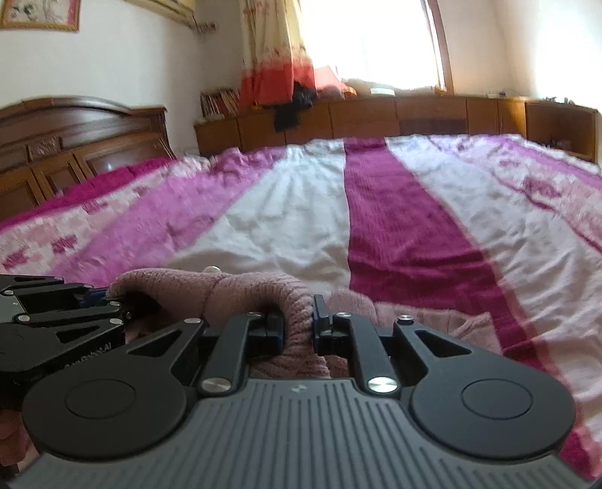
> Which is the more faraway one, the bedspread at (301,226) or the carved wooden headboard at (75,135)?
The carved wooden headboard.
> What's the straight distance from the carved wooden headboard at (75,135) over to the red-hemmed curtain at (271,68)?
5.5 feet.
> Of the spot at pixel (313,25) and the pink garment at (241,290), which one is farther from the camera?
The spot at pixel (313,25).
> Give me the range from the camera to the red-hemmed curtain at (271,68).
6.9 feet.
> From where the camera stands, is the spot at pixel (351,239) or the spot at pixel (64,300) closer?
The spot at pixel (64,300).
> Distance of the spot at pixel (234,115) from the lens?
7.5 feet.
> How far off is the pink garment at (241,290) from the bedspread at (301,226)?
1.2 feet.
